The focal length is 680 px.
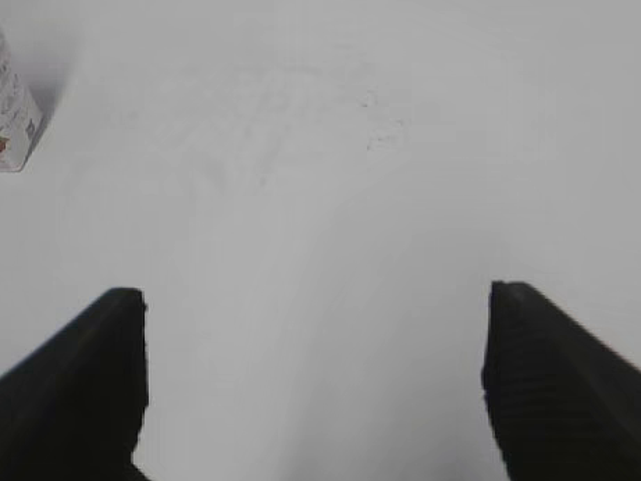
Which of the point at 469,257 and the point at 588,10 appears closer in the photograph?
the point at 469,257

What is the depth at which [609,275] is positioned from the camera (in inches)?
15.70

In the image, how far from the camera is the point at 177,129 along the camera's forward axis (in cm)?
46.3

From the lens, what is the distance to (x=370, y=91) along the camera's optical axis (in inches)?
19.05

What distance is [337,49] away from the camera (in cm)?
50.8

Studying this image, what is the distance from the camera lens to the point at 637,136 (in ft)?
1.50

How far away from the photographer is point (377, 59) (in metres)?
0.50

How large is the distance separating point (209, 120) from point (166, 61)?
0.231ft

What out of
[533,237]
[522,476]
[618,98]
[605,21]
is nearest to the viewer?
[522,476]

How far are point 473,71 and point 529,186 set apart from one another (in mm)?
110

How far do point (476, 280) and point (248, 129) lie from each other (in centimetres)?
18.3

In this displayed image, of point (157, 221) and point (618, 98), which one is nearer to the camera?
point (157, 221)

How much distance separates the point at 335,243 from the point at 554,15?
0.907 ft

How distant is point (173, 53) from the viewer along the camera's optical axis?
1.657 ft

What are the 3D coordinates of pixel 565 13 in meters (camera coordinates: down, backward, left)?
(-0.180, -0.530, -0.193)

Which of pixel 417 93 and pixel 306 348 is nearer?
pixel 306 348

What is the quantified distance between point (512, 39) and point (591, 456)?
0.48m

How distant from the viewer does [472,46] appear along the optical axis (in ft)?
1.67

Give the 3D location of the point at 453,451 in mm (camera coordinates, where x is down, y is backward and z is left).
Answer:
(103, -345, -66)

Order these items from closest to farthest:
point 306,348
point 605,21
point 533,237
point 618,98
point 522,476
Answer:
point 522,476, point 306,348, point 533,237, point 618,98, point 605,21

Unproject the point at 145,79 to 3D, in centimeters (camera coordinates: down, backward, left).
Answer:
(-11.7, -49.0, 12.7)

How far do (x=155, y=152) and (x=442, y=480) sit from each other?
0.27m

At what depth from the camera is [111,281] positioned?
39.7 cm
